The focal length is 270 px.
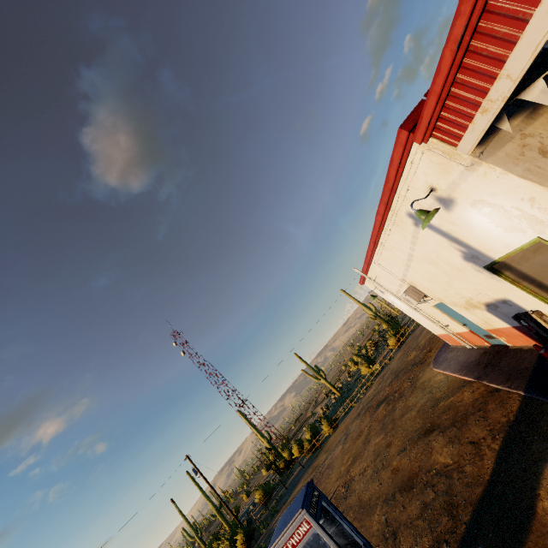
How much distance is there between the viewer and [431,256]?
6.95 meters

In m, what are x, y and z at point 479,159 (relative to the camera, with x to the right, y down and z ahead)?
(2.82, -1.57, 3.77)

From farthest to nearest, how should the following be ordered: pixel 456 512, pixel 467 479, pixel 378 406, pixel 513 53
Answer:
pixel 378 406 > pixel 467 479 > pixel 456 512 > pixel 513 53

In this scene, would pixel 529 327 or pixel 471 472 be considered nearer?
pixel 471 472

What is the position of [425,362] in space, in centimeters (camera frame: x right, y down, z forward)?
(802, 468, 1446)

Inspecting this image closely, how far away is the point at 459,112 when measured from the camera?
11.2 feet

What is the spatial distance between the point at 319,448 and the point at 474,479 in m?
23.1

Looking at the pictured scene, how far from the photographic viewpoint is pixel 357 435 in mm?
16266

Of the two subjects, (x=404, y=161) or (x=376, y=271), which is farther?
(x=376, y=271)

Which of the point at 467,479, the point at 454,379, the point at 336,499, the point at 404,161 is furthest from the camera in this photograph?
the point at 336,499

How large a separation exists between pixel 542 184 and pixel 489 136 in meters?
0.94

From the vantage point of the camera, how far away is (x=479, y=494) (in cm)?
552

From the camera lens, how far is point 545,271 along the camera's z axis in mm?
4758

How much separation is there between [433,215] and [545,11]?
2.61 m

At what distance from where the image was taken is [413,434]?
32.4 ft

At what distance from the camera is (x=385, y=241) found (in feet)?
26.5

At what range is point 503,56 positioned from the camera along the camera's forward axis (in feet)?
8.75

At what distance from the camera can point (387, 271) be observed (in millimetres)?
10188

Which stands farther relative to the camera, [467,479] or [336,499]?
[336,499]

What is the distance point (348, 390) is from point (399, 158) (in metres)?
39.3

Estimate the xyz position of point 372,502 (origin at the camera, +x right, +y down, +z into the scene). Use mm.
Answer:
(3307, 7697, 9242)

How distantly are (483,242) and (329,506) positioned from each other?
18.4 ft

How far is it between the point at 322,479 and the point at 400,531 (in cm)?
1143
